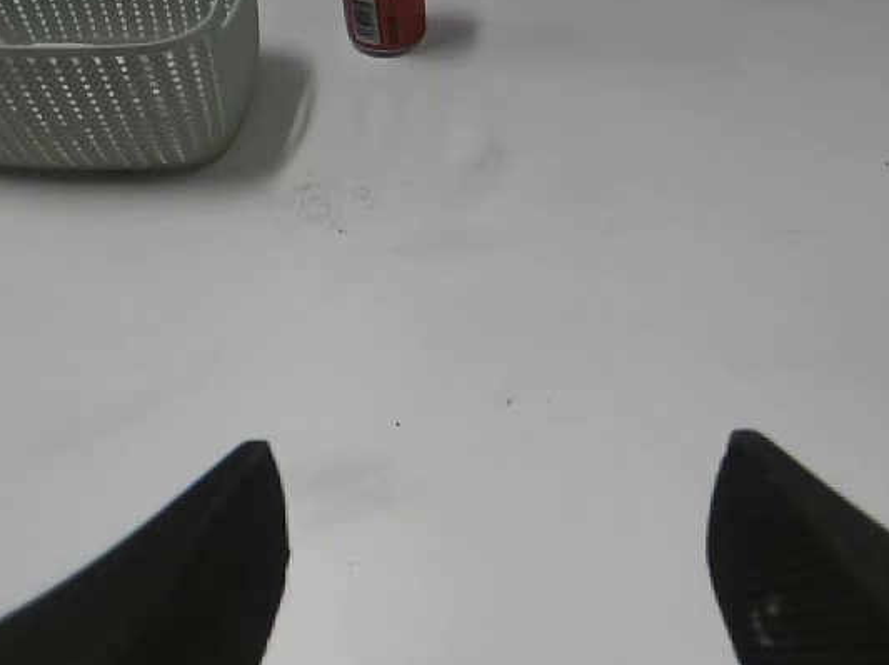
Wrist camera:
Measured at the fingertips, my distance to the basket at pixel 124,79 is 380 mm.
